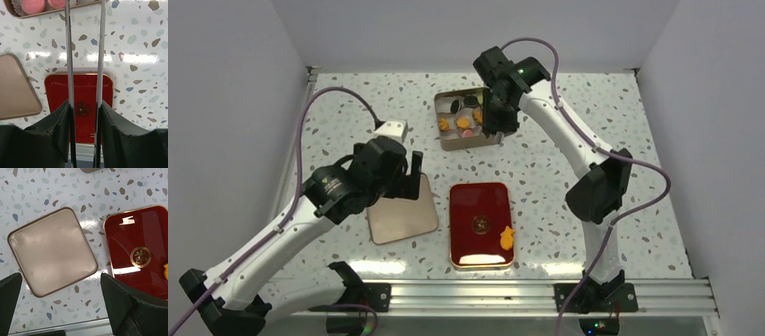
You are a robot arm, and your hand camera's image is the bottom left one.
the tin lid at (x=53, y=250) L/R:
left
the red tray at (x=141, y=241) lateral side:
right
the tin lid at (x=53, y=250) distance from viewpoint (cm):
35.2
